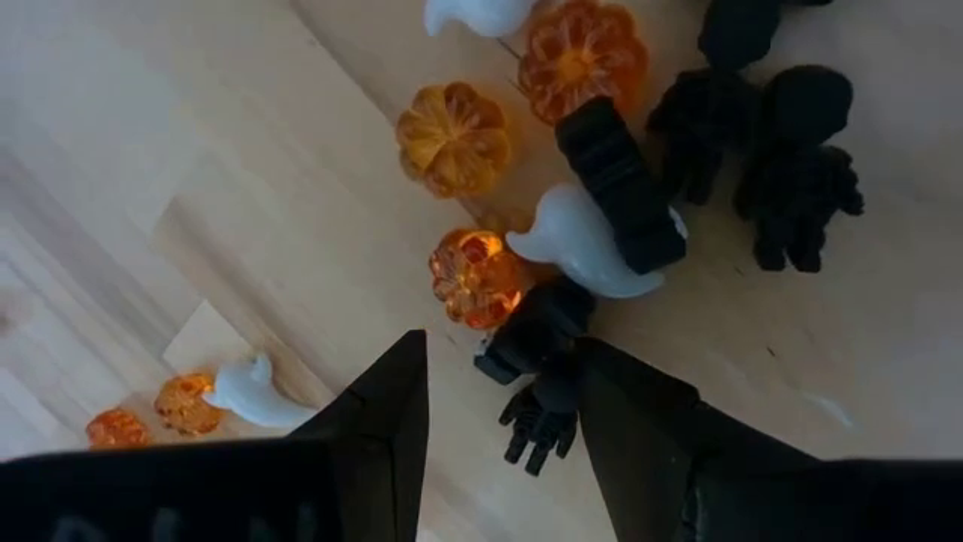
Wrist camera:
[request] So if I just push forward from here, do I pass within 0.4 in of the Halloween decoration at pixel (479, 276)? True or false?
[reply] false
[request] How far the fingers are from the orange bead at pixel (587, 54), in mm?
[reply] 63 mm
